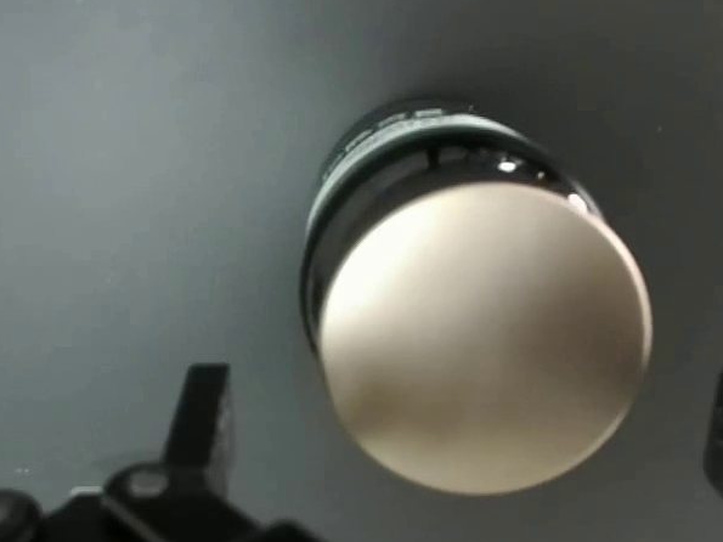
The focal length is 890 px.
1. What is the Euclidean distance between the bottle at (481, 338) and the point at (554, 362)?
Approximately 0.014 meters.
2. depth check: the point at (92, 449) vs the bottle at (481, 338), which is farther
The point at (92, 449).
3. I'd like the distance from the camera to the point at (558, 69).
Approximately 0.254 meters.
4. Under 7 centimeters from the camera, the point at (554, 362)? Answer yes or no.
No.
